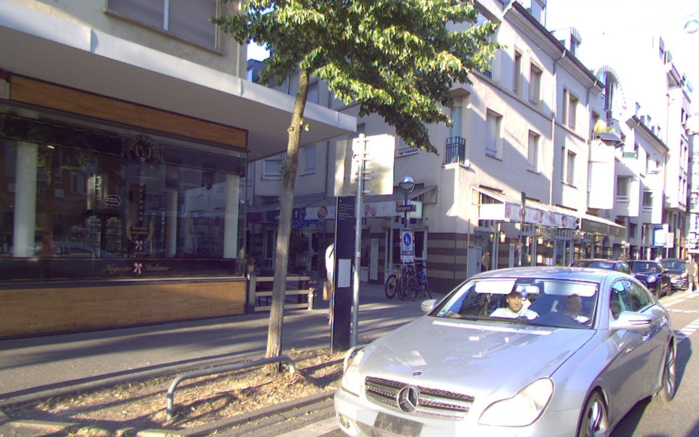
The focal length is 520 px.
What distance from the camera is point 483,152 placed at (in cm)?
1884

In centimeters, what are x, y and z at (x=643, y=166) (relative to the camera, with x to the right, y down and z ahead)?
(1866, -312, 3402)

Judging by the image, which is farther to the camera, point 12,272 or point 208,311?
point 208,311

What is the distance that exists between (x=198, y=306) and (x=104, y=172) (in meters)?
10.4

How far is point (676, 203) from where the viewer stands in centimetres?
4605

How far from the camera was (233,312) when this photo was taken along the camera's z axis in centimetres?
1012

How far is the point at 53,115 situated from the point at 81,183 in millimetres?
10204

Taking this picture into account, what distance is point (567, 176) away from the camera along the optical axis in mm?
25739

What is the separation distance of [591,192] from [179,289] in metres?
25.5

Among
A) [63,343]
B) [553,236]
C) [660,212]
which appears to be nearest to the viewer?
[63,343]

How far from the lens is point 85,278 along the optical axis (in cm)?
800

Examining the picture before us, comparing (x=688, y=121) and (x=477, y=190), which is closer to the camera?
(x=477, y=190)

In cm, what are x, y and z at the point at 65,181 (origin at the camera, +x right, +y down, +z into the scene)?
(-941, -116, 1702)

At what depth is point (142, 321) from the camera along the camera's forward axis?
867 cm

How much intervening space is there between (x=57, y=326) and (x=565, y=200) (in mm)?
23461

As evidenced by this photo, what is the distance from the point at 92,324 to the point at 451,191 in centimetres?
1253

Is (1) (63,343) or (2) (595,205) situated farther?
(2) (595,205)

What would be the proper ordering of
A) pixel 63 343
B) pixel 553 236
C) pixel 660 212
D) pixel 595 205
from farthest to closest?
pixel 660 212, pixel 595 205, pixel 553 236, pixel 63 343

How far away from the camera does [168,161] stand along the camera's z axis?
360 inches

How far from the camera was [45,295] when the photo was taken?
7.54 meters

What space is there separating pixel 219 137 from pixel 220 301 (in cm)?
304

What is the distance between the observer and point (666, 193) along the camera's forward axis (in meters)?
45.3

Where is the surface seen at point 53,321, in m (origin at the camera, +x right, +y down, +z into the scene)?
(-4.44, 1.48, 7.61)
